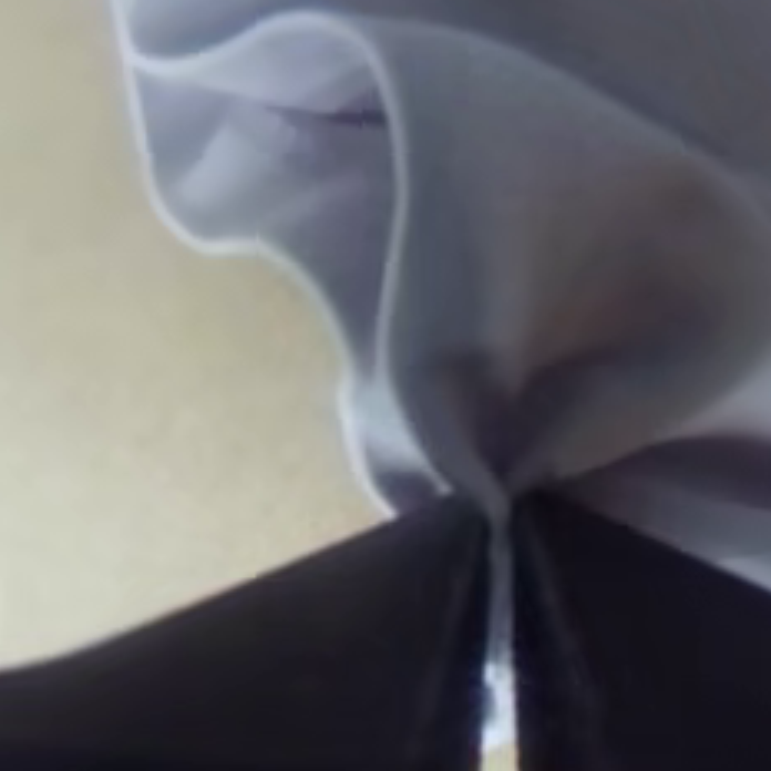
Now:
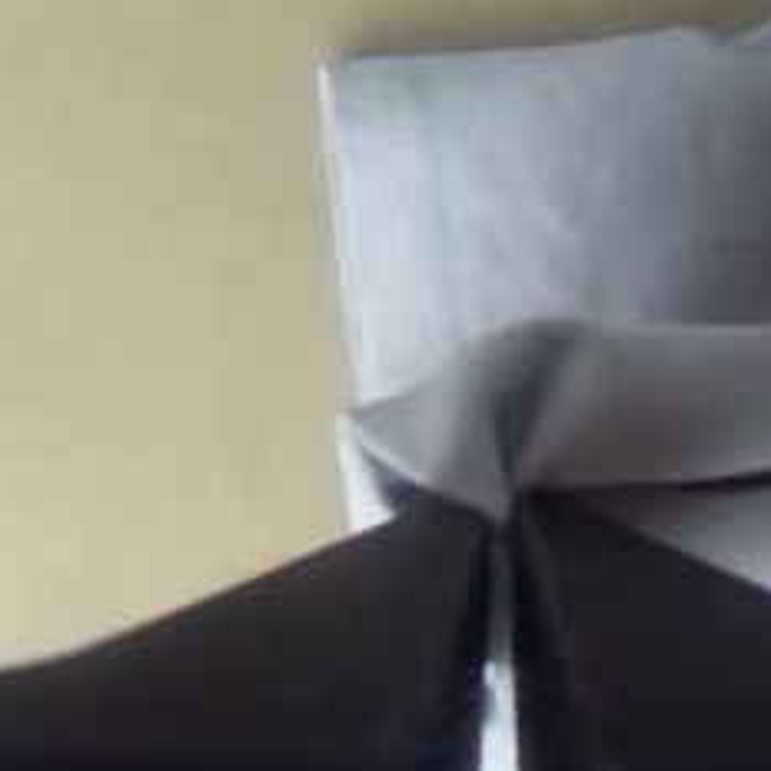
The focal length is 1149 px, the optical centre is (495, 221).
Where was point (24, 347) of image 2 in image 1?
out of view
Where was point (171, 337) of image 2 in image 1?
out of view
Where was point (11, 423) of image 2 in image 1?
out of view
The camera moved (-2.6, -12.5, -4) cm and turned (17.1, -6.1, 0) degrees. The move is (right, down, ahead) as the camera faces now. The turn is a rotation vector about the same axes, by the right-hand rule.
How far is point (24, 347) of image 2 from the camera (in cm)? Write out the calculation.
Match in image 1: out of view, so can't triangulate
Depth ≈ 21.9 cm
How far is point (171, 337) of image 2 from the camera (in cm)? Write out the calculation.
Match in image 1: out of view, so can't triangulate
Depth ≈ 22.3 cm
